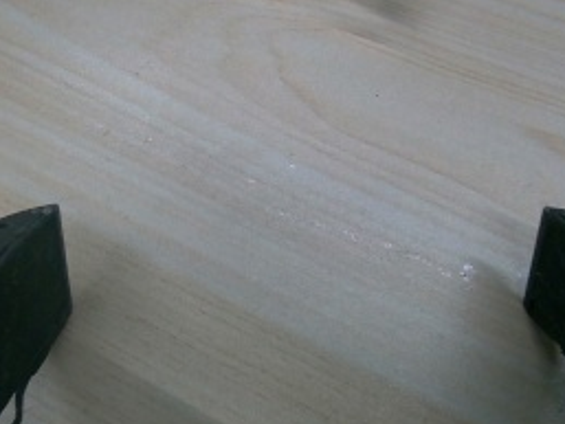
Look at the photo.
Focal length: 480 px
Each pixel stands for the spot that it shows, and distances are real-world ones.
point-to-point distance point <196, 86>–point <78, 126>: 0.031 meters
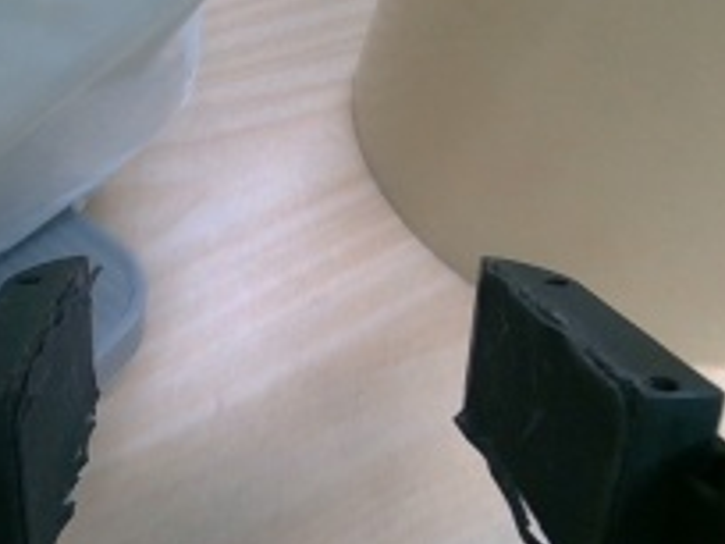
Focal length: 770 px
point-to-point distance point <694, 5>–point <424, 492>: 0.093 meters
